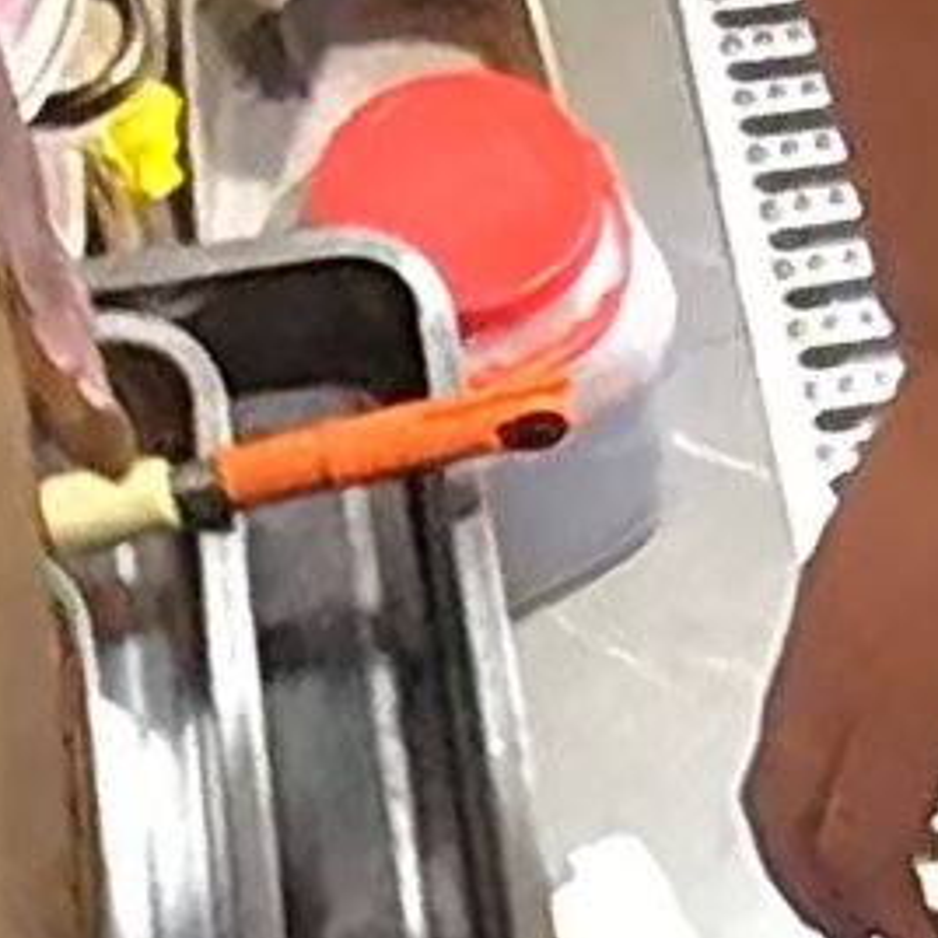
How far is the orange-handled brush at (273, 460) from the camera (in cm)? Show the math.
Edge pixels: (44, 524), (572, 396)
Real size across the view ≈ 17.6 cm
Size in pixels = √((572 - 44)² + (524 - 396)²) = 543 px
Focal length ≈ 2360 px
Depth = focal length · real size / size in pixels = 2360 · 17.6 / 543 = 76.5 cm
